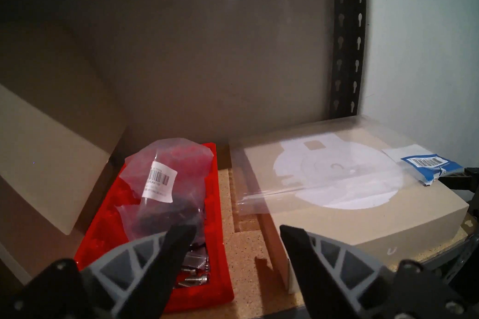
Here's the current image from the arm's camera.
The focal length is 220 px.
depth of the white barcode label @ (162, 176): 19 cm
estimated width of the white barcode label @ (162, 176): 2 cm
